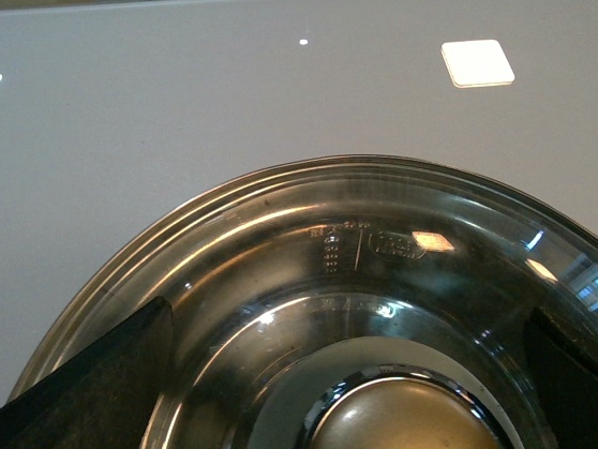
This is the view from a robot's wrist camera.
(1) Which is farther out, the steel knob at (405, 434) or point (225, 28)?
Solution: point (225, 28)
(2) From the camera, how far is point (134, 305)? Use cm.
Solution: 16
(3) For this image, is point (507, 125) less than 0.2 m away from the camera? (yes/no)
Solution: No.
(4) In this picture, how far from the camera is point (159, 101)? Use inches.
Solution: 16
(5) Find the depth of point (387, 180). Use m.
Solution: 0.19
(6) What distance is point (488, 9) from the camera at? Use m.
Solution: 0.47
